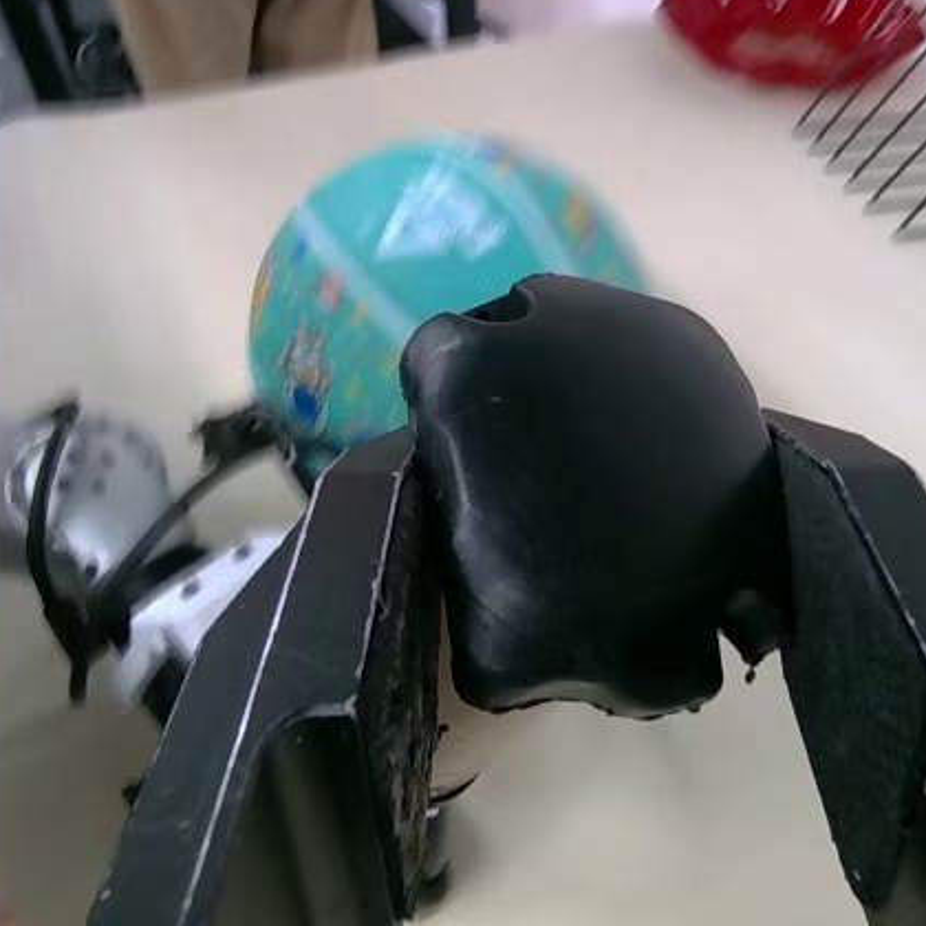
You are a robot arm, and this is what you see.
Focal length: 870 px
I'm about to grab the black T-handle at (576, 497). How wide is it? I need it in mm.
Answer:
34 millimeters
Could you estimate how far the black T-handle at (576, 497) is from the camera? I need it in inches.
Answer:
3.0 inches
